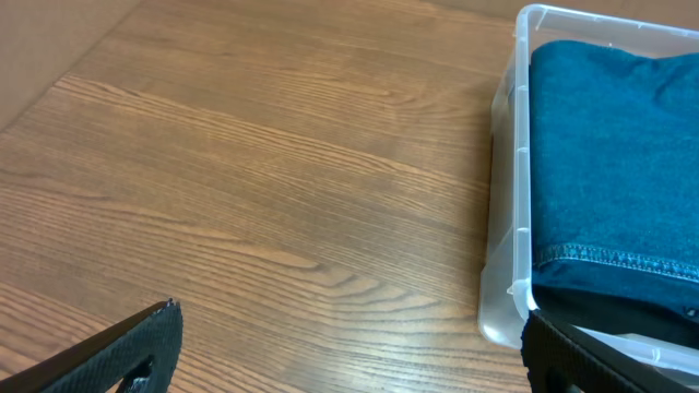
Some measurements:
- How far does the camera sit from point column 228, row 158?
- 0.453 meters
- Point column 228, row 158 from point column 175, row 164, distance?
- 0.066 meters
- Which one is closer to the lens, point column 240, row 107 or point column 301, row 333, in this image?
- point column 301, row 333
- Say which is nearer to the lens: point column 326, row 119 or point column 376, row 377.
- point column 376, row 377
